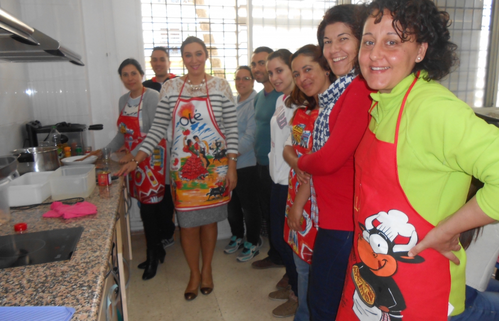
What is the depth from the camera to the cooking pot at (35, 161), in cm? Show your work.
Edges: (12, 153), (57, 148)
Physical span across the line of sight ~ 24.8 cm
Span in pixels = sqrt((57 - 12)**2 + (153 - 148)**2) = 45 px
Focal length ~ 340 px
Distance = focal length * physical span / span in pixels = 340 * 24.8 / 45 = 187.4 cm
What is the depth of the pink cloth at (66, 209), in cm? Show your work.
Edges: (43, 213), (96, 213)
Physical span across the line of sight ~ 21.0 cm
Span in pixels = 96 - 43 = 53 px
Distance = focal length * physical span / span in pixels = 340 * 21.0 / 53 = 134.7 cm
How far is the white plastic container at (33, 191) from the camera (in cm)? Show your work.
Edges: (8, 189), (50, 189)
Physical span across the line of sight ~ 18.3 cm
Span in pixels = 50 - 8 = 42 px
Distance = focal length * physical span / span in pixels = 340 * 18.3 / 42 = 148.1 cm
